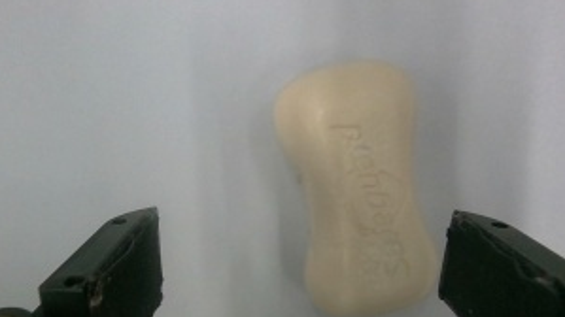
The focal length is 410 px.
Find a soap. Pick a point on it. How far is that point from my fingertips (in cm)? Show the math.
Where the fingertips would meet: at (292, 240), depth ≈ 11.2 cm
Soap: at (344, 106), depth ≈ 13.6 cm
Forward = object depth - fingertip depth = 13.6 - 11.2 = 2.4 cm
Right of the fingertips ≈ 1.9 cm
Down from the fingertips ≈ -4.3 cm
Straight-line distance = sqrt(forward^2 + right^2 + down^2) = sqrt(2.4^2 + 1.9^2 + (-4.3)^2) = 5.3 cm
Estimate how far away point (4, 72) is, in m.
0.15
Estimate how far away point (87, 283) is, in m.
0.07
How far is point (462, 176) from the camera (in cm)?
17.5
